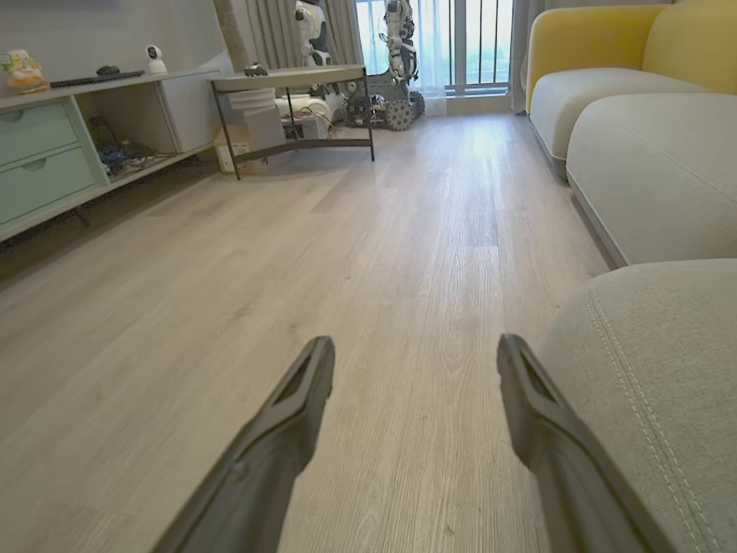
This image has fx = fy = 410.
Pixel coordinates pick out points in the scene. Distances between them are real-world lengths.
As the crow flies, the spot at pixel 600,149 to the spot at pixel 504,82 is 271.9 cm.
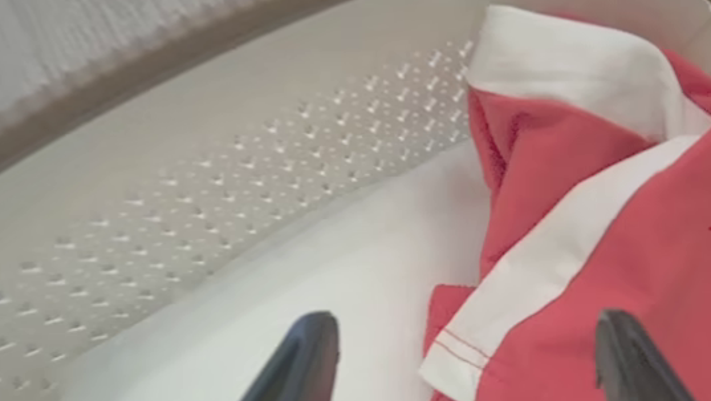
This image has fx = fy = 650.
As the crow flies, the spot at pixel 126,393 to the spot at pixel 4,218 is 9.6 cm.
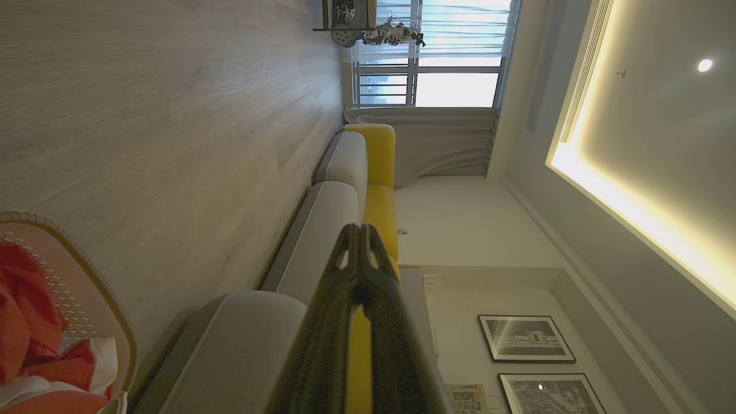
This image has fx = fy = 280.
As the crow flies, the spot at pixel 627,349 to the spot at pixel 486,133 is 283.9 cm.
